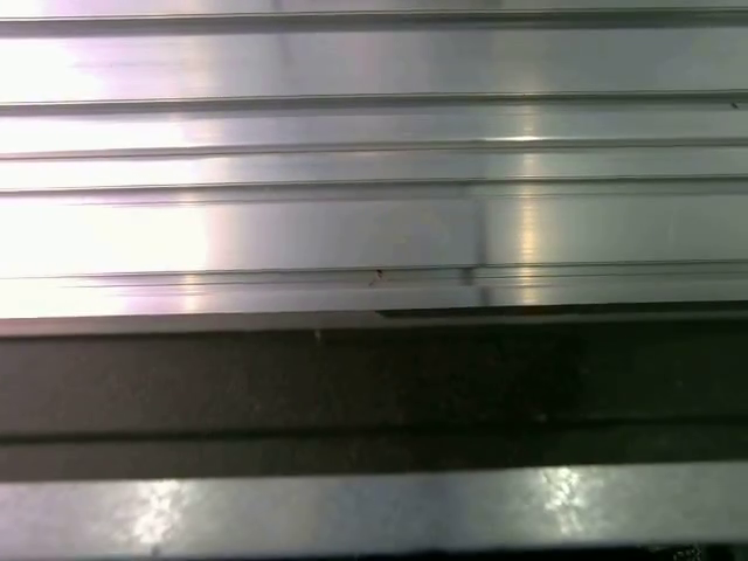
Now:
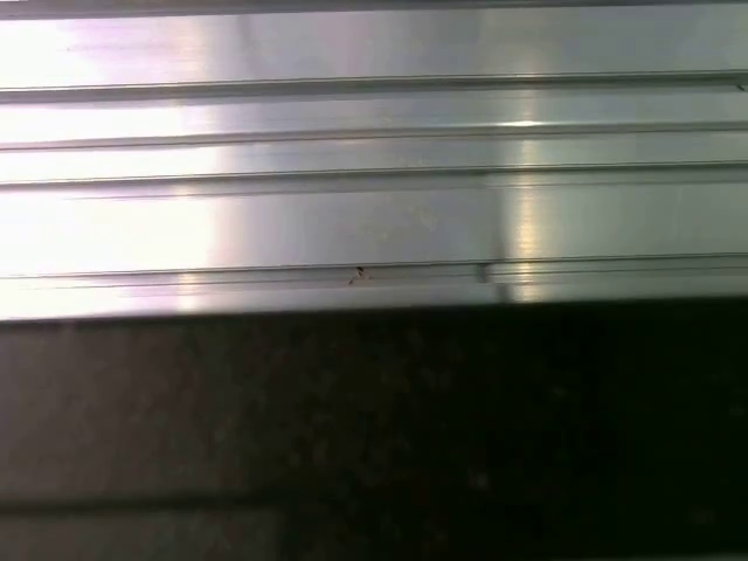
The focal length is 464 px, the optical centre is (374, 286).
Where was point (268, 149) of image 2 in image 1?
[274, 160]
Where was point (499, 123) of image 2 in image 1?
[502, 137]
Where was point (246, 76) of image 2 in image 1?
[252, 89]
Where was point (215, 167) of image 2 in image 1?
[222, 177]
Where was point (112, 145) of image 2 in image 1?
[118, 156]
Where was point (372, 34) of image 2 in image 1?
[377, 50]
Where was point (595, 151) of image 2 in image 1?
[596, 166]
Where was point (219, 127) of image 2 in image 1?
[226, 140]
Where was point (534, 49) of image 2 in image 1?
[536, 66]
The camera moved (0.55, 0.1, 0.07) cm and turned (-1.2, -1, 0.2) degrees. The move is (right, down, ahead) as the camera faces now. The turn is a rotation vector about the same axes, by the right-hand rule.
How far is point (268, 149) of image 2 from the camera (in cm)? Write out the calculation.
Same point in image 1: (274, 160)
Lens distortion: small
Without the rotation = (274, 160) rotated by (1.2, 1, -0.2) degrees = (281, 150)
Disparity in x = 281 - 268 = 13 px
Pixels from centre = 281 - 374 = -93 px
Depth = (focal length × move right - pixels from centre × move ahead) / disparity = (464 × 0.55 - (-93) × 0.07) / 13 = (255.2 - (-6.51)) / 13 = 261.71 / 13 = 20.1 cm
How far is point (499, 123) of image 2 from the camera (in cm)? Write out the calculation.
Same point in image 1: (502, 137)
Lens distortion: small
Without the rotation = (502, 137) rotated by (1.2, 1, -0.2) degrees = (511, 125)
Disparity in x = 511 - 499 = 12 px
Pixels from centre = 511 - 374 = 137 px
Depth = (focal length × move right - pixels from centre × move ahead) / disparity = (464 × 0.55 - 137 × 0.07) / 12 = (255.2 - 9.59) / 12 = 245.61 / 12 = 20.5 cm
